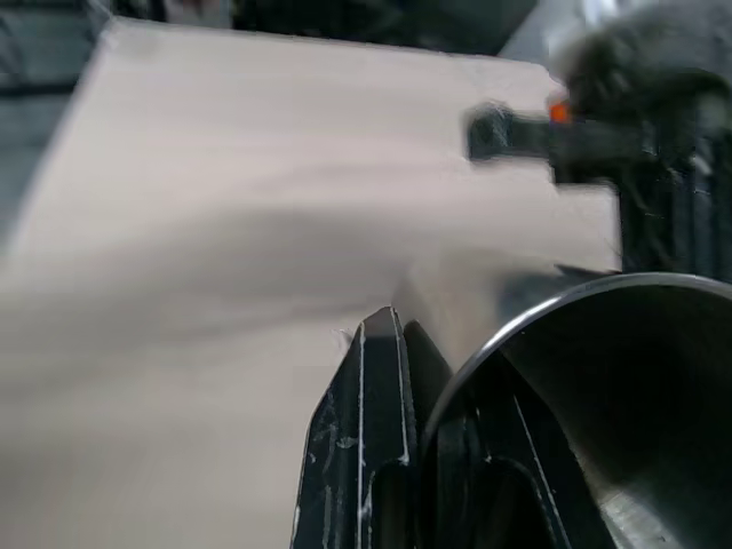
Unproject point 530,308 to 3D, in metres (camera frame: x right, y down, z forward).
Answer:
(0.023, 0.005, 0.061)

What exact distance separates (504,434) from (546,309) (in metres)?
0.018

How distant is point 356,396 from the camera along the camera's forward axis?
2.56 inches

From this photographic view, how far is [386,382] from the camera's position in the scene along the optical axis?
0.067 m

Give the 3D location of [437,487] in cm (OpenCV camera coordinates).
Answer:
(1.1, 2.9, 6.1)

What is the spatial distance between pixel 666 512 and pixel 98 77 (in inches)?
18.70

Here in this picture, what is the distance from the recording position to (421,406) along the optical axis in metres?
0.065

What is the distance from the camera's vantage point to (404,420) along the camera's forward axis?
0.197ft

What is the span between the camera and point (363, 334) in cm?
7.7

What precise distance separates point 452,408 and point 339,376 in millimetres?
18

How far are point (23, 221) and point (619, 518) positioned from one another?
1.028 ft

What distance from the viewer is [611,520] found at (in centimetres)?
9.8

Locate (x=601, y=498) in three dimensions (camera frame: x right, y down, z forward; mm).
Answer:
(56, 52, 104)

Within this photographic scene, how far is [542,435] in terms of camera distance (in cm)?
6.1

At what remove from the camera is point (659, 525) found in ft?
0.320

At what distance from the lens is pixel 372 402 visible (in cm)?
6.3
